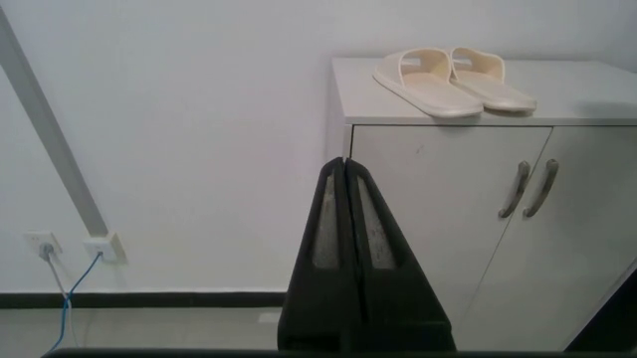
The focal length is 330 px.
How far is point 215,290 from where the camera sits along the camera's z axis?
834 millimetres

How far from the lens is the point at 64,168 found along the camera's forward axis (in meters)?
0.60

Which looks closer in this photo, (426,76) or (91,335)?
(426,76)

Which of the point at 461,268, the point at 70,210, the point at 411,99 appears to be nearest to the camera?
the point at 411,99

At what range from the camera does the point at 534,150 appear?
0.36 meters

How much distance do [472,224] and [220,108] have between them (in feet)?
1.45

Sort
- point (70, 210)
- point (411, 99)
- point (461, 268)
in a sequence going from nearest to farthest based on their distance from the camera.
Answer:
point (411, 99) < point (461, 268) < point (70, 210)

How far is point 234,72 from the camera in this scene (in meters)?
0.54

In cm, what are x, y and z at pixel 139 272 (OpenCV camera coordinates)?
(-42.9, 22.4, 78.8)

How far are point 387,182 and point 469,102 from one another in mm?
118

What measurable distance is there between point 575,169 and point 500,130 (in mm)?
125

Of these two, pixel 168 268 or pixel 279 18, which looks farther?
pixel 168 268

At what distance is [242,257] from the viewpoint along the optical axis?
2.527ft

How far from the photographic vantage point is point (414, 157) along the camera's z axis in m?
0.35

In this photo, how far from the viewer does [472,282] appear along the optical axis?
19.46 inches

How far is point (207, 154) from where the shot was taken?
0.62 metres

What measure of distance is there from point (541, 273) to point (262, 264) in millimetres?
566

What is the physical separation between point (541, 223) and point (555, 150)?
0.11 meters

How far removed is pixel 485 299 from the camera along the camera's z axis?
0.52 meters

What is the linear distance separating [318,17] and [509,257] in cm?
45.7

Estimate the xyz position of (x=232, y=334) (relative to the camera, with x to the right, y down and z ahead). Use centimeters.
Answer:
(-20.9, 38.7, 81.3)

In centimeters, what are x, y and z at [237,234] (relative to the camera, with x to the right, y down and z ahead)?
(-17.5, 11.8, 72.9)

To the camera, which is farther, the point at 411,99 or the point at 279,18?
the point at 279,18
